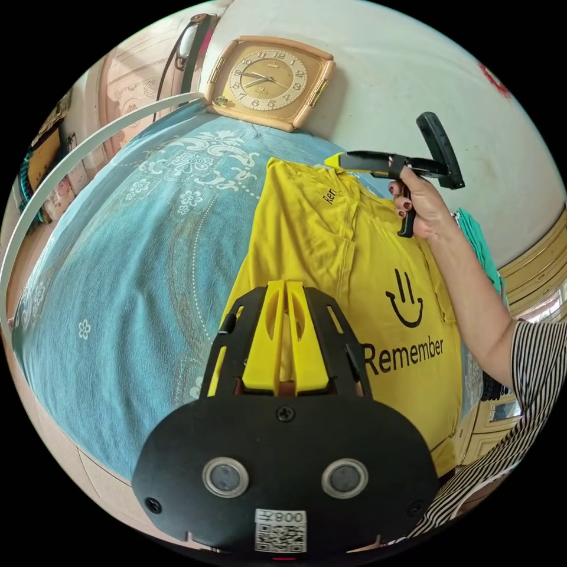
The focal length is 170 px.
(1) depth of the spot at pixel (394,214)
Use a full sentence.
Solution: In camera coordinates, the spot at pixel (394,214) has a depth of 48.4 cm.
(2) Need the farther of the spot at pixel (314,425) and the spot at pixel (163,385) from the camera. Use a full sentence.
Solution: Comparing the spot at pixel (314,425) with the spot at pixel (163,385), the object at greater depth is the spot at pixel (163,385).
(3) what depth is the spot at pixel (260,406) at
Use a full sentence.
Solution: The spot at pixel (260,406) has a depth from the camera of 4.9 cm.
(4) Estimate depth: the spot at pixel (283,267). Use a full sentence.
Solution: The distance between the lens and the spot at pixel (283,267) is 22.6 cm.
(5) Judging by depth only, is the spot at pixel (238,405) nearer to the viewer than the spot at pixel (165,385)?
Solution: Yes
